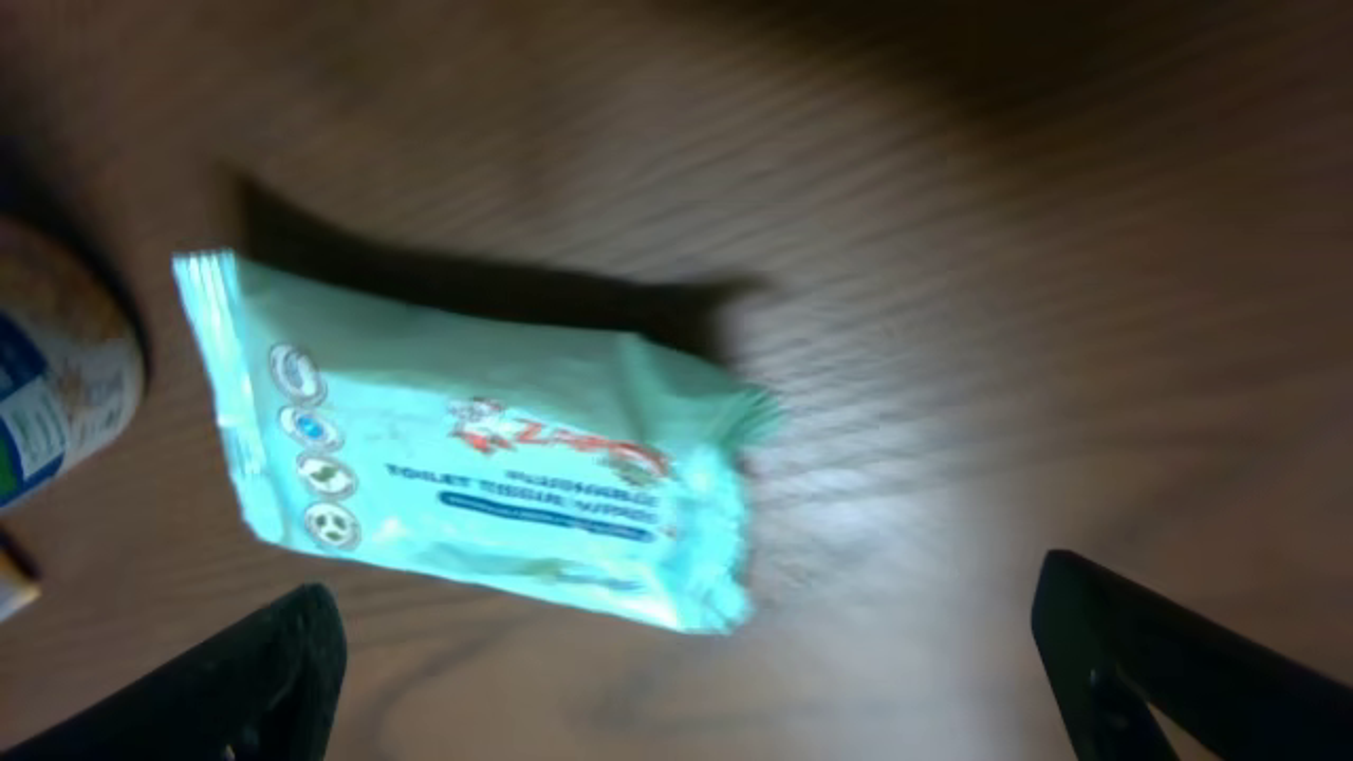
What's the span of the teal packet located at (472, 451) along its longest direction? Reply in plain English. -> 0.118 metres or so.
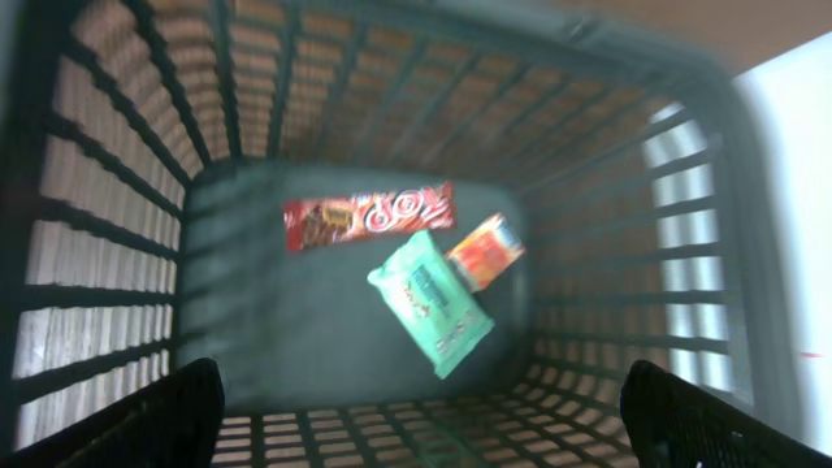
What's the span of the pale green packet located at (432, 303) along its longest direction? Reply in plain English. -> 0.129 metres or so.
